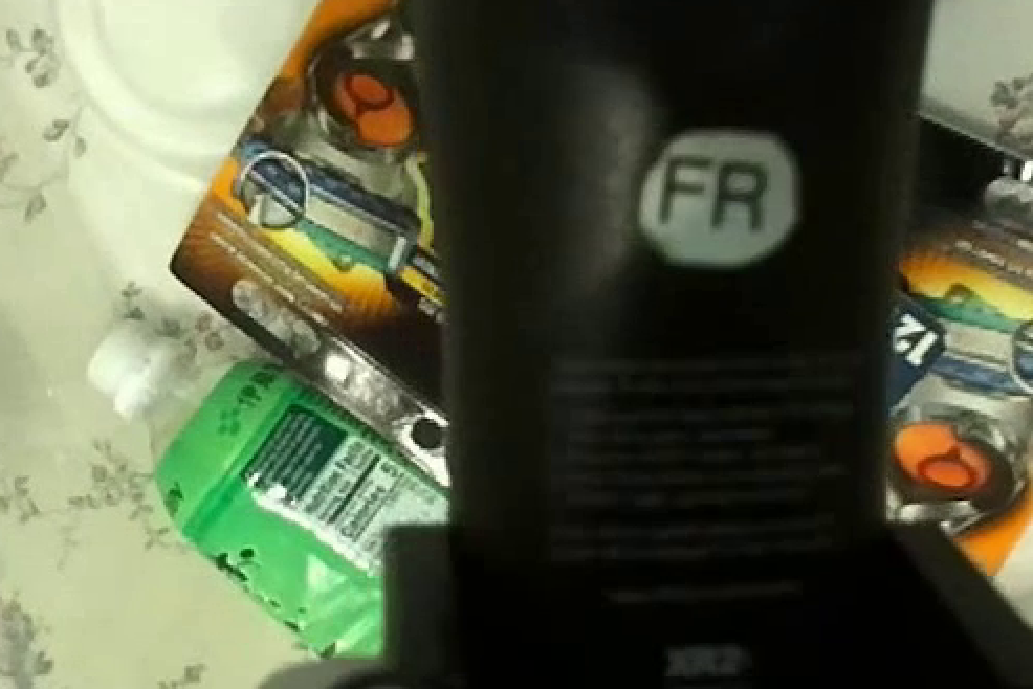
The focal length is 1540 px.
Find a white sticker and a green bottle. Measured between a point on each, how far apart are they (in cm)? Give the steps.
White sticker: at (723, 181), depth ≈ 13.0 cm
Green bottle: at (286, 484), depth ≈ 48.6 cm
Gap in the image plane ≈ 7.3 cm
Depth gap = 48.6 − 13.0 = 35.6 cm
Straight-line distance = √(gap in the image plane² + depth gap²) = √(7.3² + 35.6²) = 36.3 cm
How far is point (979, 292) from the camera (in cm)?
42.3
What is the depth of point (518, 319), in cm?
13.9
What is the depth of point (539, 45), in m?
0.13
